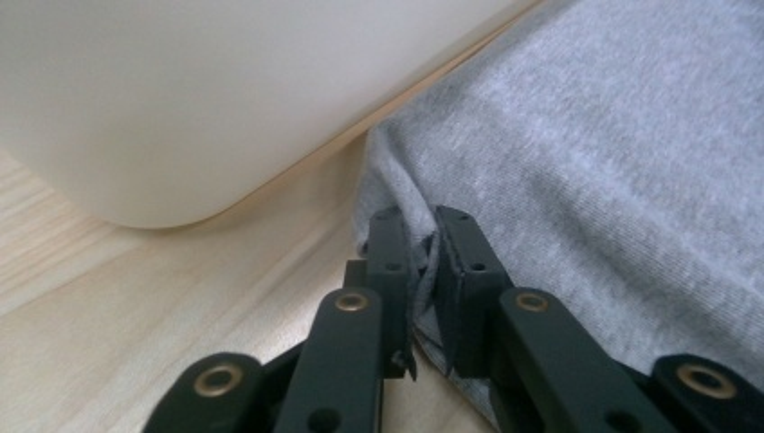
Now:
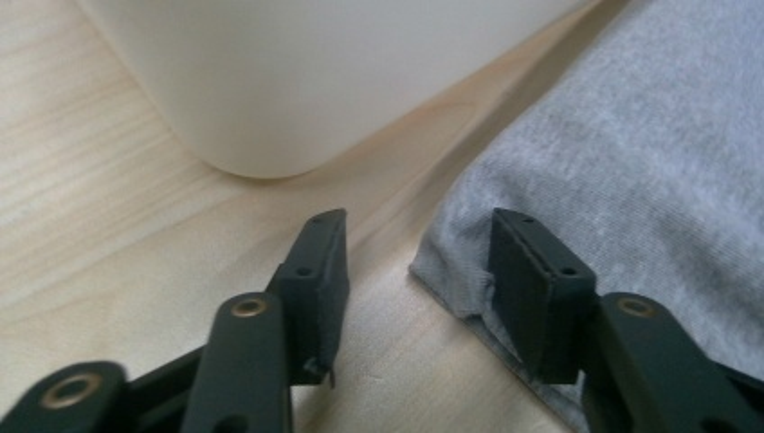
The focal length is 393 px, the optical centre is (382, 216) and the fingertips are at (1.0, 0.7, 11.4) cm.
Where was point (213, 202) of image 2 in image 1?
[106, 258]
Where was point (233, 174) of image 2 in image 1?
[127, 226]
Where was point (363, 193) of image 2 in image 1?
[274, 236]
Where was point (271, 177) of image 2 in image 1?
[171, 226]
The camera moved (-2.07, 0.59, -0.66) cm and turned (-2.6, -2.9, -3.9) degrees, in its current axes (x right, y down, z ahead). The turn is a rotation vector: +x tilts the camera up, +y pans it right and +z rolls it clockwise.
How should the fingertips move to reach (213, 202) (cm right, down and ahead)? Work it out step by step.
In image 1: (106, 258)
Lens distortion: small
Without the rotation = (106, 258) rotated by (2.6, 2.9, 3.9) degrees = (134, 221)
Disparity in x = 134 − 213 = -79 px
Pixels from centre = 134 − 382 = -248 px
Depth = (focal length × move right − pixels from centre × move ahead) ÷ disparity = (393 × (-2.07) − (-248) × (-0.66)) ÷ (-79) = (-813.51 − 163.68) ÷ (-79) = -977.19 ÷ (-79) = 12.4 cm
Right of the camera = (x − centre x) × depth ÷ focal length = (213 − 382) × 12.4 ÷ 393 = -5.3 cm
Down from the camera = (y − centre y) × depth ÷ focal length = (202 − 216) × 12.4 ÷ 393 = -0.4 cm
Offset = (right, down, depth) − fingertips = (-5.3, -0.4, 12.4) − (1.0, 0.7, 11.4) = (-6.3, -1.1, 1.0) cm
Between the fingers? no
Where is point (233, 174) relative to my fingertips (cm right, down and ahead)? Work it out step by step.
In image 1: (127, 226)
Lens distortion: small
Without the rotation = (127, 226) rotated by (2.6, 2.9, 3.9) degrees = (155, 192)
Disparity in x = 155 − 233 = -78 px
Pixels from centre = 155 − 382 = -227 px
Depth = (focal length × move right − pixels from centre × move ahead) ÷ disparity = (393 × (-2.07) − (-227) × (-0.66)) ÷ (-78) = (-813.51 − 149.82) ÷ (-78) = -963.33 ÷ (-78) = 12.4 cm
Right of the camera = (x − centre x) × depth ÷ focal length = (233 − 382) × 12.4 ÷ 393 = -4.7 cm
Down from the camera = (y − centre y) × depth ÷ focal length = (174 − 216) × 12.4 ÷ 393 = -1.3 cm
Offset = (right, down, depth) − fingertips = (-4.7, -1.3, 12.4) − (1.0, 0.7, 11.4) = (-5.7, -2.0, 1.0) cm
Between the fingers? no
